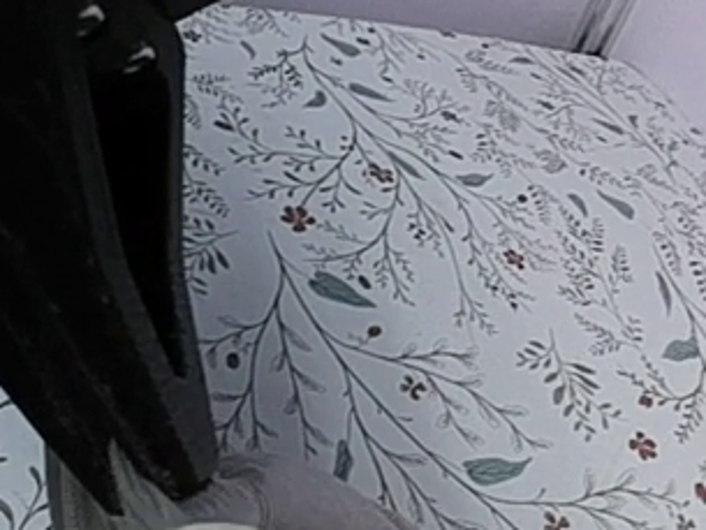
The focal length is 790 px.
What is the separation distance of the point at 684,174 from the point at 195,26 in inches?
15.67

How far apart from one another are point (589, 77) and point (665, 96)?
0.332 feet

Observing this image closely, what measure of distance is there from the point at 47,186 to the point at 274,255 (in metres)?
0.29

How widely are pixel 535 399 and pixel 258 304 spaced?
13.7 centimetres

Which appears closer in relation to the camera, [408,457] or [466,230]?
[408,457]

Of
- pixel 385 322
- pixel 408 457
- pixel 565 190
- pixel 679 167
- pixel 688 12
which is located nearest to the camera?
pixel 408 457

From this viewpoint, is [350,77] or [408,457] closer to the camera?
[408,457]

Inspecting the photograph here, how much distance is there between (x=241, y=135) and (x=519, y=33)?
0.43m

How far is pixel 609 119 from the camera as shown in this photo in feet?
2.07

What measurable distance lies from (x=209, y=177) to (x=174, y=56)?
0.28 meters

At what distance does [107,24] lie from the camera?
108 mm

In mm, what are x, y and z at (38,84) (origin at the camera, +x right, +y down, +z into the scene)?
(-34, -20, 79)

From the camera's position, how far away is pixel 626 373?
1.309 ft

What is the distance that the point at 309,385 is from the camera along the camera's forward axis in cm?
32.2

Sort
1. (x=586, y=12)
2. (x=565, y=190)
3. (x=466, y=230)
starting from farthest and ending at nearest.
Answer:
(x=586, y=12) → (x=565, y=190) → (x=466, y=230)

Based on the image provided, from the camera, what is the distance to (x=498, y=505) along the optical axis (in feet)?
1.02

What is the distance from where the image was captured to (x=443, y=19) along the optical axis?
717 mm

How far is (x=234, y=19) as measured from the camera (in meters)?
0.54

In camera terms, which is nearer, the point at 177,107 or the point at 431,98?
the point at 177,107

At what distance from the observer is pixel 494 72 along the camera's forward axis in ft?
2.02

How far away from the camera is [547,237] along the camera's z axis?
1.524ft

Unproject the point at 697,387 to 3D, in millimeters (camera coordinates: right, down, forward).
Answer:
(194, 68, 411)

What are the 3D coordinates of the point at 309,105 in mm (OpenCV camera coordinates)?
(-26, -99, 482)
